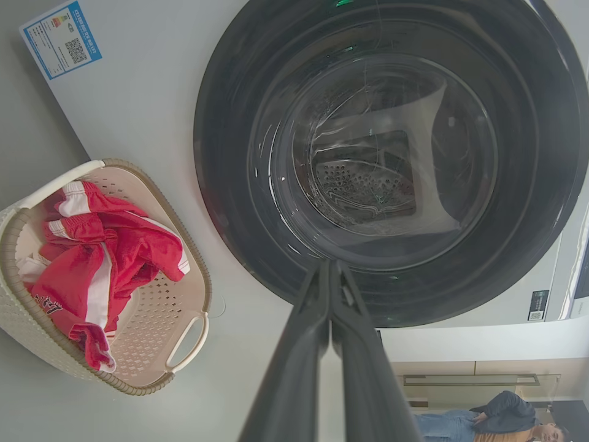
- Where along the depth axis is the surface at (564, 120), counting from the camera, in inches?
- 11.2 inches
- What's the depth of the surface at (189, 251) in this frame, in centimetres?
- 41.7 centimetres
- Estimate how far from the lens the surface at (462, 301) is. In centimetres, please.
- 38.9 centimetres
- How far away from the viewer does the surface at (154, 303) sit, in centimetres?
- 43.2 centimetres
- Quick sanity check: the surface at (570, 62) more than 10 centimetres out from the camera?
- Yes
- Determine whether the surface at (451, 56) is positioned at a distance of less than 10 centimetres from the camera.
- No
